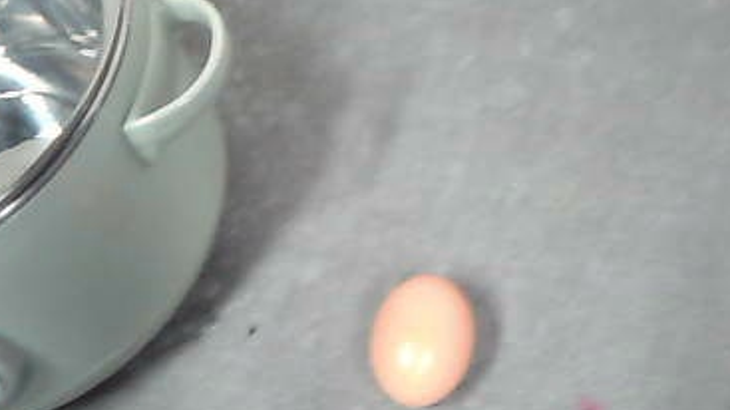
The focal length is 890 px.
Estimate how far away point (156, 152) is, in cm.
36.5
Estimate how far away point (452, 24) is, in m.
0.49
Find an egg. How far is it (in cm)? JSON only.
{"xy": [424, 321], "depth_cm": 37.2}
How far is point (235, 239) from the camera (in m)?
0.46
